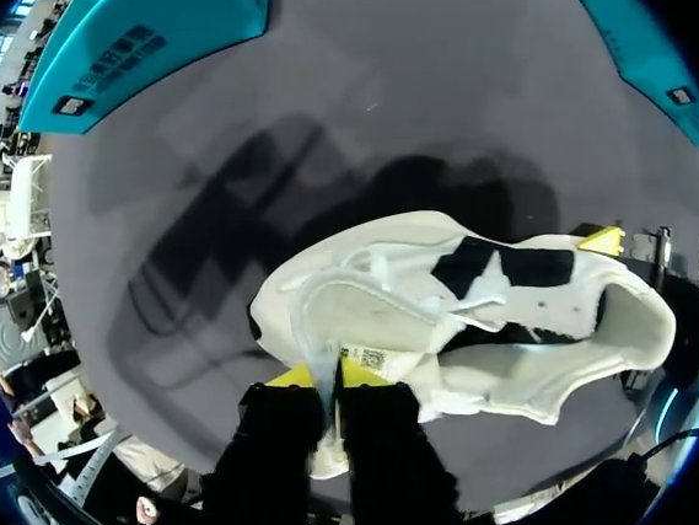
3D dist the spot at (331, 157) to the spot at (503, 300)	14.6 cm.
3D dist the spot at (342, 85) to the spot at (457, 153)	10.0 cm.
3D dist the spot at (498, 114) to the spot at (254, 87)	19.9 cm.
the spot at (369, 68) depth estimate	16.0 cm.
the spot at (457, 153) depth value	16.5 cm.
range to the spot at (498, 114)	15.3 cm.
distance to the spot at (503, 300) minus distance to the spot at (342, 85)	-6.4 cm.
